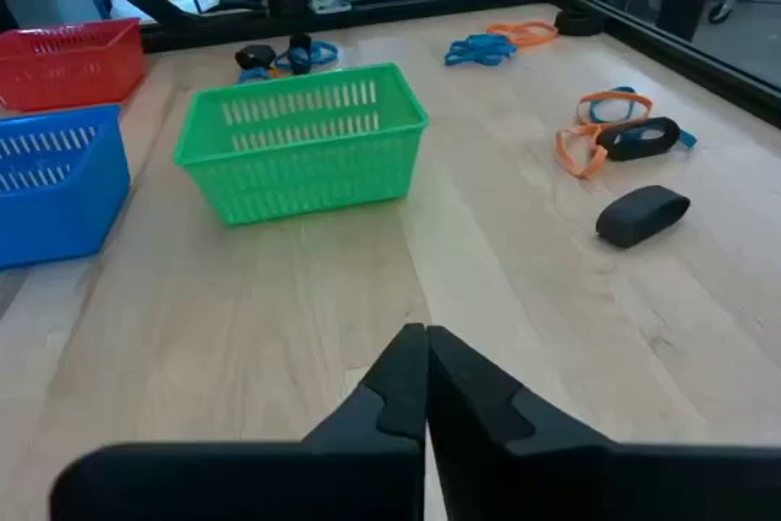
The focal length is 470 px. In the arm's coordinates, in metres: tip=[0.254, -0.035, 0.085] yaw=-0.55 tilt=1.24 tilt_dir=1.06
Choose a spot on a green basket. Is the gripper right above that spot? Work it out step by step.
Green basket: at (289, 125)
Going straight down, the gripper lands at: (439, 515)
Gap right in the picture ≈ -0.092 m
Gap up in the picture ≈ 0.276 m
Picture right, in the arm's axes = (cos(yaw), sin(yaw)) = (cos(-0.55), sin(-0.55)) = (0.853, -0.523)
Picture up, in the arm's axes = (-sin(yaw), cos(yaw)) = (0.523, 0.853)
Move = gap right · picture right + gap up · picture up = -0.092 · (0.853, -0.523) + 0.276 · (0.523, 0.853) = (0.066, 0.284) m
New position = tip + move = (0.254, -0.035) + (0.066, 0.284) = (0.320, 0.249) m
Distance to move = √(0.066² + 0.284²) = 0.292 m
Lined up (within 0.02 m)? 0.292 ≥ 0.02, so no
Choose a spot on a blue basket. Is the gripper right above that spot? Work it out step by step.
Blue basket: at (23, 175)
Going straight down, the gripper lands at: (439, 515)
Gap right in the picture ≈ -0.290 m
Gap up in the picture ≈ 0.236 m
Picture right, in the arm's axes = (cos(yaw), sin(yaw)) = (cos(-0.55), sin(-0.55)) = (0.853, -0.523)
Picture up, in the arm's axes = (-sin(yaw), cos(yaw)) = (0.523, 0.853)
Move = gap right · picture right + gap up · picture up = -0.290 · (0.853, -0.523) + 0.236 · (0.523, 0.853) = (-0.124, 0.353) m
New position = tip + move = (0.254, -0.035) + (-0.124, 0.353) = (0.130, 0.318) m
Distance to move = √((-0.124)² + 0.353²) = 0.374 m
Lined up (within 0.02 m)? 0.374 ≥ 0.02, so no
